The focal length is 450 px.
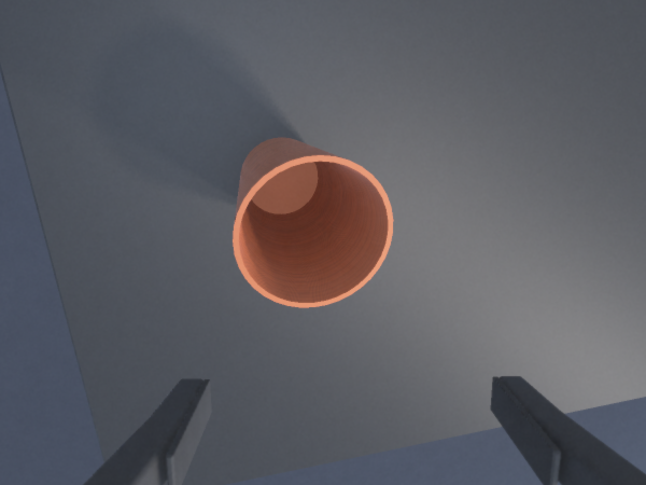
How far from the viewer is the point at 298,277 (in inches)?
10.69

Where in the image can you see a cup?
(308, 224)

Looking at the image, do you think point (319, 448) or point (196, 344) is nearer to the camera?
point (196, 344)

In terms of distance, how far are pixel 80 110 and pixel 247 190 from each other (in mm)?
143

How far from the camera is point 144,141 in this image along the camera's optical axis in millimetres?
301

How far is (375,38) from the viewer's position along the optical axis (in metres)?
0.31

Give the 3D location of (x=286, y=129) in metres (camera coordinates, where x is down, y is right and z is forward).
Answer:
(-0.081, -0.026, 0.322)

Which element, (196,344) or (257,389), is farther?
(257,389)

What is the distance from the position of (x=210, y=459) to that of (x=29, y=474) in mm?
1408

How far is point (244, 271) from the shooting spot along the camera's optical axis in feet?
0.77

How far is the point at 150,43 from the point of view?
0.28m

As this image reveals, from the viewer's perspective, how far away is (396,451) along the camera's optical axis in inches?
71.97

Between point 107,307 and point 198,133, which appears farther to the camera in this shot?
point 107,307

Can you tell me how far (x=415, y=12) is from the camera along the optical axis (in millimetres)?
311

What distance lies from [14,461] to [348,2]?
170.4 cm

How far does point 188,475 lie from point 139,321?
0.18m

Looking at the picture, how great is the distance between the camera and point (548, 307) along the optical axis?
1.517 feet

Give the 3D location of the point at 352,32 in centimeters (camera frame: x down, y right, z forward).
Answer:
(-14.4, 2.0, 30.6)
